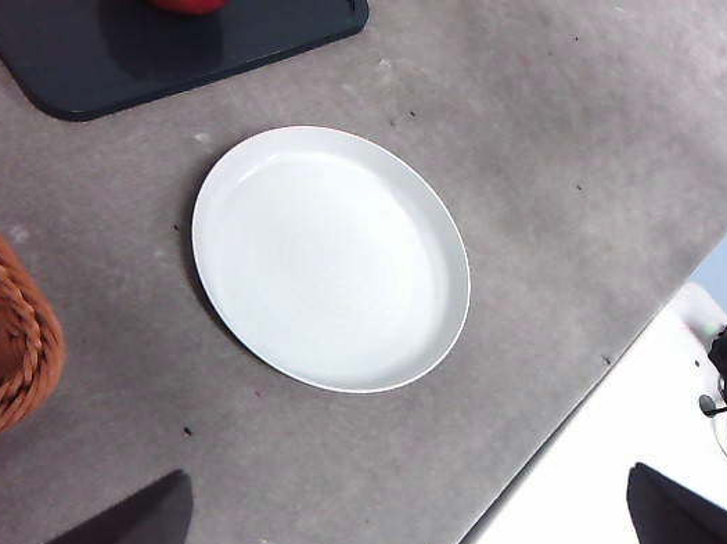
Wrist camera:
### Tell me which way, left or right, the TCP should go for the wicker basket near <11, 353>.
left

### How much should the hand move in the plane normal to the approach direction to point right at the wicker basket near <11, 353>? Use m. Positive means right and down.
(-0.170, 0.031)

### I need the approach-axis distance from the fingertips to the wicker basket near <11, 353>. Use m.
0.142

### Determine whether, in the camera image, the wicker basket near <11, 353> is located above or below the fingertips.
above

